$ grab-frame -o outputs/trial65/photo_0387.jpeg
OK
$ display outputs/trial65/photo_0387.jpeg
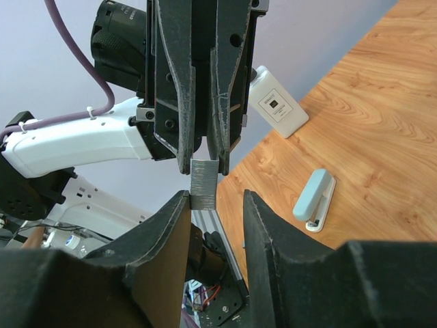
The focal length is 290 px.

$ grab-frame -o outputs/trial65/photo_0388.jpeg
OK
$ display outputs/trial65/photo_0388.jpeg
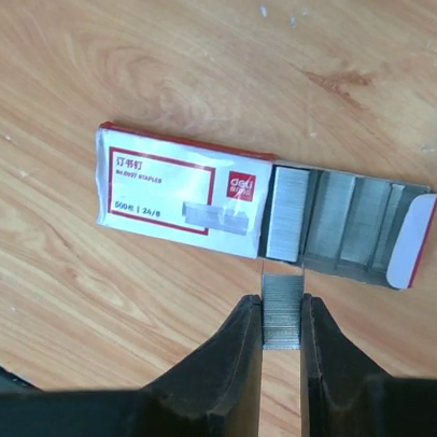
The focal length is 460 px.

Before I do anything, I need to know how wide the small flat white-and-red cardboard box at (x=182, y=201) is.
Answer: 1.6 in
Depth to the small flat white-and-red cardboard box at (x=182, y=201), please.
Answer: 6.9 in
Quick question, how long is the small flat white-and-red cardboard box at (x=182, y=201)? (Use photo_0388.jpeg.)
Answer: 5.0 in
